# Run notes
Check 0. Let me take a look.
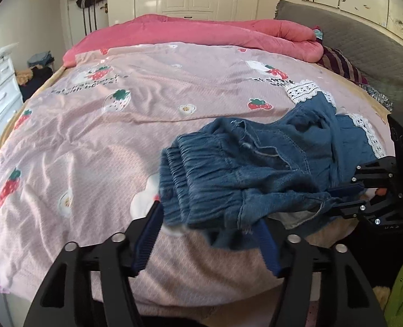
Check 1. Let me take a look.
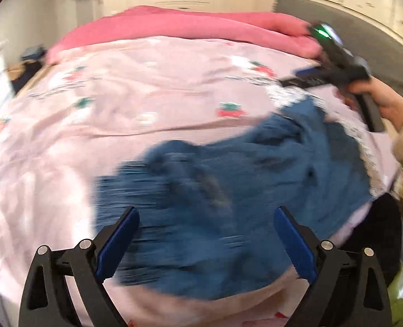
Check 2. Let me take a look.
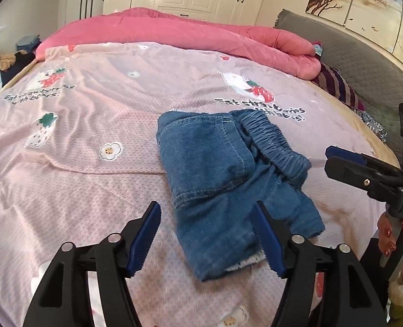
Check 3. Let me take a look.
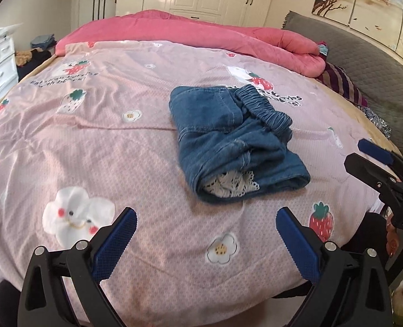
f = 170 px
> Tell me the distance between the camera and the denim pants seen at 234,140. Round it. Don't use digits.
sixteen centimetres
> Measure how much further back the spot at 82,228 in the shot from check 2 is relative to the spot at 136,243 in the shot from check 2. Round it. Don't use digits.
six centimetres
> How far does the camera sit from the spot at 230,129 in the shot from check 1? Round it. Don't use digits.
twenty-seven centimetres
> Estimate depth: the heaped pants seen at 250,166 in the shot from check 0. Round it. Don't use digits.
fifteen centimetres
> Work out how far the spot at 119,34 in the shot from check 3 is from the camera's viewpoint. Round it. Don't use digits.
fifty-three centimetres
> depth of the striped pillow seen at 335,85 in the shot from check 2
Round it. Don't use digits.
eighty-one centimetres
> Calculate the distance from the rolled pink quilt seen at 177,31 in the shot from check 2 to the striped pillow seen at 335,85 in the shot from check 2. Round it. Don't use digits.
one hundred two centimetres
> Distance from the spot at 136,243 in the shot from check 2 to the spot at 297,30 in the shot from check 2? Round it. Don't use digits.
two hundred twenty centimetres
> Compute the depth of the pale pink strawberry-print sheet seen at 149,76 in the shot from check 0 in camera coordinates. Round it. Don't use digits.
thirty-eight centimetres
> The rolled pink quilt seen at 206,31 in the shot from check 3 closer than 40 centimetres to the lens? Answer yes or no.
no
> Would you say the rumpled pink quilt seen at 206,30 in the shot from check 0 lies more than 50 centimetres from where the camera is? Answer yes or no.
yes
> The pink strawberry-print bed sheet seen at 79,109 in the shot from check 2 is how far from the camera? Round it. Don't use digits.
twenty-three centimetres
